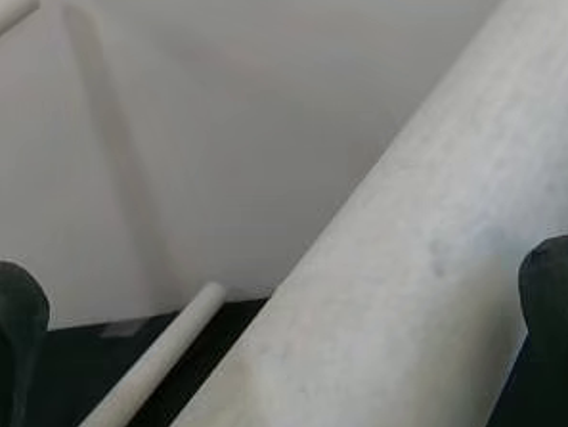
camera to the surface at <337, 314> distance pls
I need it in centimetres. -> Maybe 10 centimetres.
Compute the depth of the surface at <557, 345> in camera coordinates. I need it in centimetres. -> Close to 9 centimetres.
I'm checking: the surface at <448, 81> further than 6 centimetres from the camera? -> Yes.
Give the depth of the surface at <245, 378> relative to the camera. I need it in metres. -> I'd say 0.10 metres.
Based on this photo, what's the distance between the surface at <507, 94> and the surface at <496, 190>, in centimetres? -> 2 centimetres or so.
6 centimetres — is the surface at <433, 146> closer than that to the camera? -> No.
